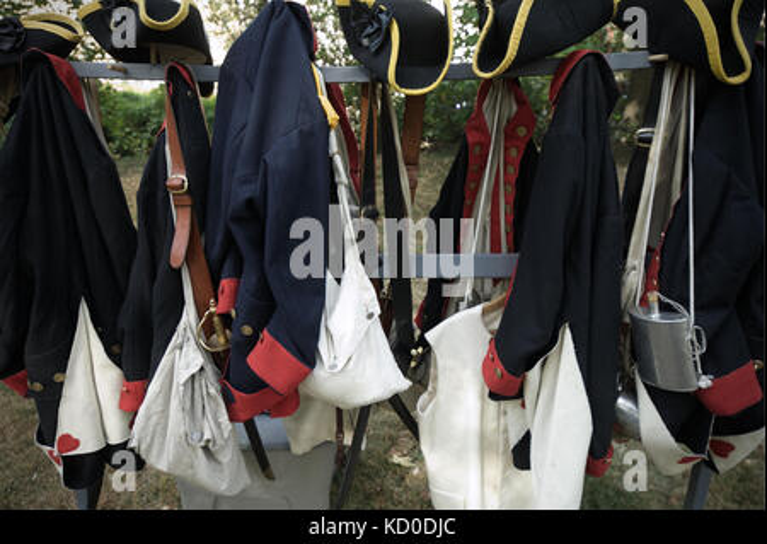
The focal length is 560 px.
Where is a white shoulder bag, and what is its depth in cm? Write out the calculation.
Location: (350, 323)
Edge pixels: (316, 70), (357, 405)
Size in pixels = sqrt((357 - 316)^2 + (405 - 70)^2) = 337 px
True size: about 70.9 cm
Depth = focal length * true size / size in pixels = 560 * 70.9 / 337 = 117.8 cm
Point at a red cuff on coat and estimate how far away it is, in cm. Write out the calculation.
Location: (259, 403)
Edge pixels: (225, 403), (297, 403)
Size in pixels = 297 - 225 = 72 px
True size: about 16.0 cm
Depth = focal length * true size / size in pixels = 560 * 16.0 / 72 = 124.4 cm
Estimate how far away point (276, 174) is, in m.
1.095
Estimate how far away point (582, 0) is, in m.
1.121
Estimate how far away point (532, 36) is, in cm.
110.6
